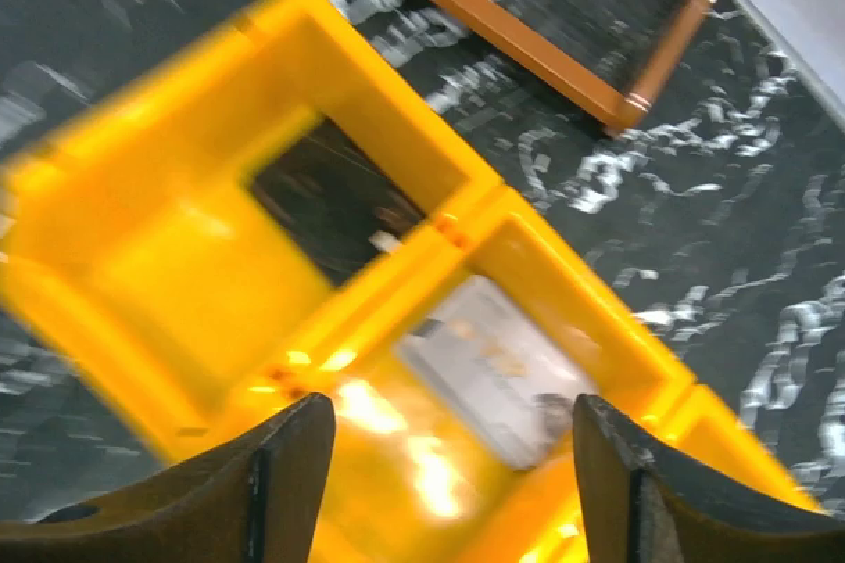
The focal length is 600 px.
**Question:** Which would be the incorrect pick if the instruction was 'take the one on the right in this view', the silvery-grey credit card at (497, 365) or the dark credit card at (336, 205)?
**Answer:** the dark credit card

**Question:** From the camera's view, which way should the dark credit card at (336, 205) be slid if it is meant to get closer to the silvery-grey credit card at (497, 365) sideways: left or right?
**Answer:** right

